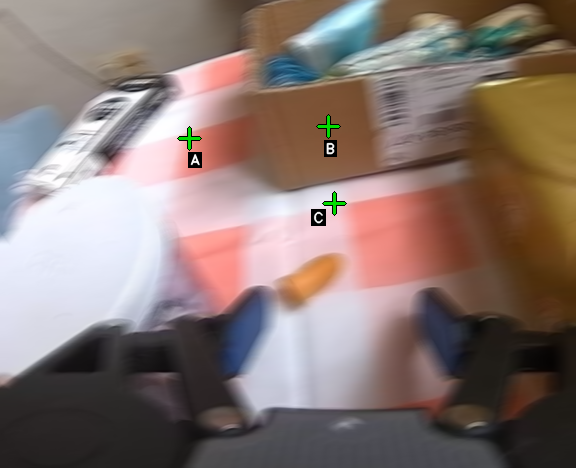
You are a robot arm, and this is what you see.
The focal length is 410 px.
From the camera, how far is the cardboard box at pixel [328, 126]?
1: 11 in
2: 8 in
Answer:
2
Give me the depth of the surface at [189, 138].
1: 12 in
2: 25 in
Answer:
1
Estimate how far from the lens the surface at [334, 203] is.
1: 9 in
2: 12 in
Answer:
1
